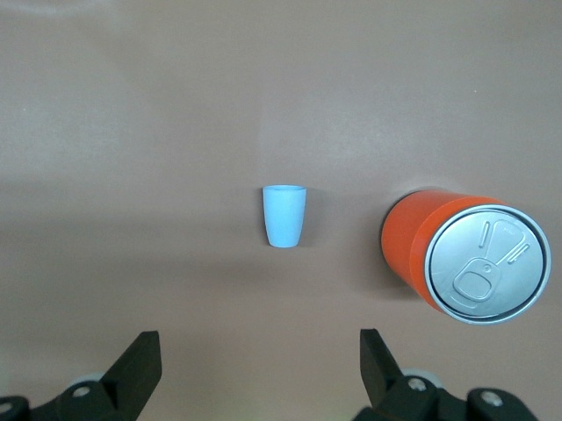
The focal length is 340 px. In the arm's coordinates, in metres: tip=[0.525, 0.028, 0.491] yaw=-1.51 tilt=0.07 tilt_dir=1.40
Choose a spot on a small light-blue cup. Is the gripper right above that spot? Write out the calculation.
Small light-blue cup: pixel (284, 217)
Going straight down, the gripper lands at: (291, 220)
Gap right in the picture ≈ -0.011 m
Gap up in the picture ≈ 0.007 m
Picture right, in the arm's axes = (cos(yaw), sin(yaw)) = (cos(-1.51), sin(-1.51)) = (0.061, -0.998)
Picture up, in the arm's axes = (-sin(yaw), cos(yaw)) = (0.998, 0.061)
Move = gap right · picture right + gap up · picture up = -0.011 · (0.061, -0.998) + 0.007 · (0.998, 0.061) = (0.006, 0.011) m
Target = tip + move = (0.525, 0.028) + (0.006, 0.011) = (0.531, 0.039) m
Length of the move = √(0.006² + 0.011²) = 0.013 m
Lined up (within 0.02 m)? 0.013 < 0.02, so yes
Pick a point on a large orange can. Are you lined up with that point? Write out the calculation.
Large orange can: pixel (456, 253)
Going straight down, the gripper lands at: (291, 220)
Gap right in the picture ≈ 0.226 m
Gap up in the picture ≈ -0.030 m
Picture right, in the arm's axes = (cos(yaw), sin(yaw)) = (cos(-1.51), sin(-1.51)) = (0.061, -0.998)
Picture up, in the arm's axes = (-sin(yaw), cos(yaw)) = (0.998, 0.061)
Move = gap right · picture right + gap up · picture up = 0.226 · (0.061, -0.998) + (-0.030) · (0.998, 0.061) = (-0.016, -0.227) m
Target = tip + move = (0.525, 0.028) + (-0.016, -0.227) = (0.509, -0.199) m
Length of the move = √((-0.016)² + (-0.227)²) = 0.228 m
Lined up (within 0.02 m)? 0.228 ≥ 0.02, so no
